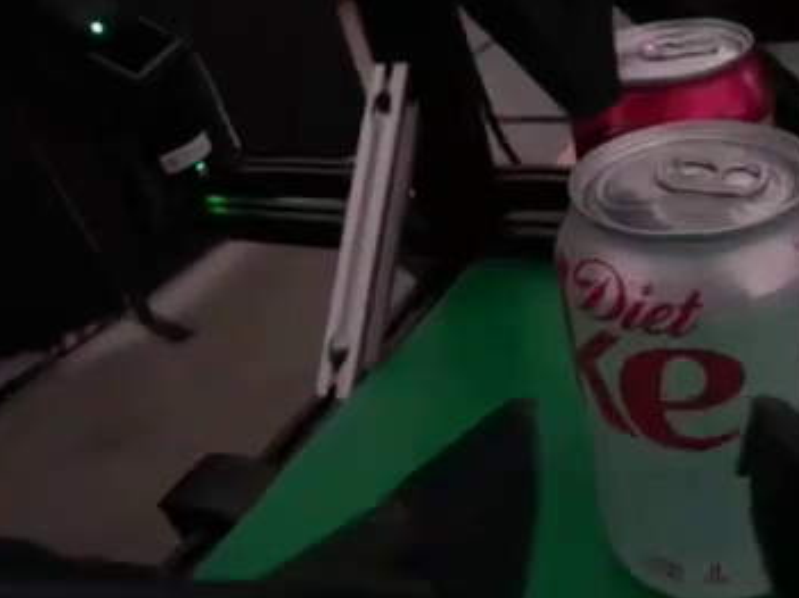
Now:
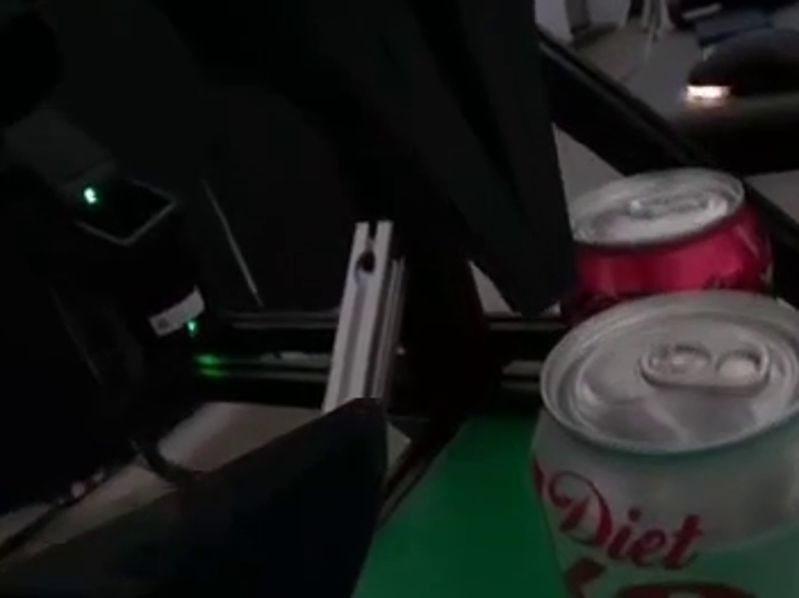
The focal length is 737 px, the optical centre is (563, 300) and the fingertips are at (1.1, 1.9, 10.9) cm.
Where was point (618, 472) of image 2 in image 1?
[635, 257]
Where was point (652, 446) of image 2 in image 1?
[667, 232]
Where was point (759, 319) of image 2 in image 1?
[760, 143]
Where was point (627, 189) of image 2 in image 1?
[646, 34]
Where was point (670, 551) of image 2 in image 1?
[674, 321]
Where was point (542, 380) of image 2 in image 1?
[570, 189]
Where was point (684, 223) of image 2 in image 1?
[695, 65]
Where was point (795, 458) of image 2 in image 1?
[784, 249]
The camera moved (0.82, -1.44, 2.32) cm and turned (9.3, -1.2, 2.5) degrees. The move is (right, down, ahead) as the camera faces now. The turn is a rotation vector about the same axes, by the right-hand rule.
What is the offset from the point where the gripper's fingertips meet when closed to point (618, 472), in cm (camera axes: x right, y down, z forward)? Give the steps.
Match in image 1: (635, 257)
Lens distortion: small
With the camera's turn undone = (635, 257) rotated by (-9.3, 1.2, -2.5) degrees = (652, 373)
Shift in y = 373 - 472 = -99 px
Pixels from centre = 373 - 300 = 73 px
Depth = (focal length * move down - pixels from centre * move ahead) / shift = (737 * (-1.44) - 73 * 2.32) / (-99) = (-1061.28 - 169.36) / (-99) = -1230.64 / (-99) = 12.4 cm
Right of the camera = (x - centre x) * depth / focal length = (618 - 563) * 12.4 / 737 = 0.9 cm
Down from the camera = (y - centre y) * depth / focal length = (472 - 300) * 12.4 / 737 = 2.9 cm
Offset = (right, down, depth) - fingertips = (0.9, 2.9, 12.4) - (1.1, 1.9, 10.9) = (-0.2, 1.0, 1.5) cm
Between the fingers? maybe
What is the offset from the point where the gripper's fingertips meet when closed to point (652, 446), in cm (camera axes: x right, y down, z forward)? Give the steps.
Match in image 1: (667, 232)
Lens distortion: small
With the camera's turn undone = (667, 232) rotated by (-9.3, 1.2, -2.5) degrees = (682, 347)
Shift in y = 347 - 446 = -99 px
Pixels from centre = 347 - 300 = 47 px
Depth = (focal length * move down - pixels from centre * move ahead) / shift = (737 * (-1.44) - 47 * 2.32) / (-99) = (-1061.28 - 109.04) / (-99) = -1170.32 / (-99) = 11.8 cm
Right of the camera = (x - centre x) * depth / focal length = (652 - 563) * 11.8 / 737 = 1.4 cm
Down from the camera = (y - centre y) * depth / focal length = (446 - 300) * 11.8 / 737 = 2.3 cm
Offset = (right, down, depth) - fingertips = (1.4, 2.3, 11.8) - (1.1, 1.9, 10.9) = (0.3, 0.4, 0.9) cm
Between the fingers? maybe
